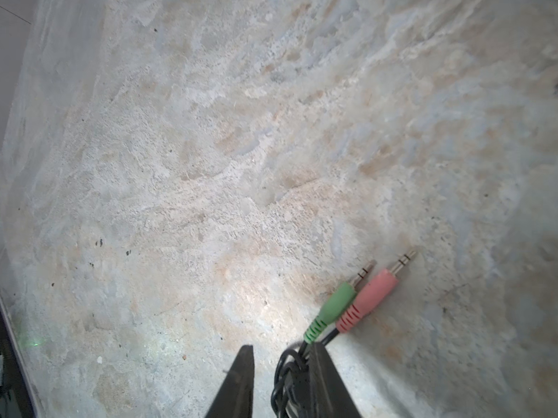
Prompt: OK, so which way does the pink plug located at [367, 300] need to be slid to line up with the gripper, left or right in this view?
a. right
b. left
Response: b

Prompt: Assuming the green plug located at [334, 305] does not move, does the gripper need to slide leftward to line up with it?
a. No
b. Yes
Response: a

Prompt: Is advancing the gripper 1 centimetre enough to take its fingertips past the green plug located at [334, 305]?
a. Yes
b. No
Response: b

